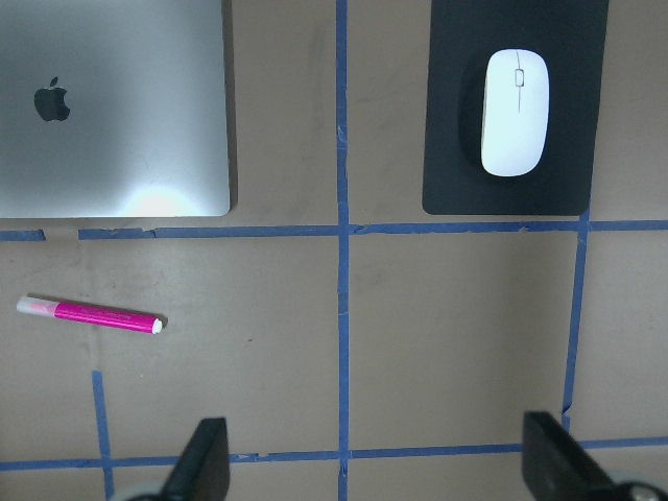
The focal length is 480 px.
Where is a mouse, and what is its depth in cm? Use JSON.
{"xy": [516, 103], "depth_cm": 42.5}
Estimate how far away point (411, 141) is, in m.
0.45
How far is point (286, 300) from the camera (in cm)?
47.1
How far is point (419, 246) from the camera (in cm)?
46.8
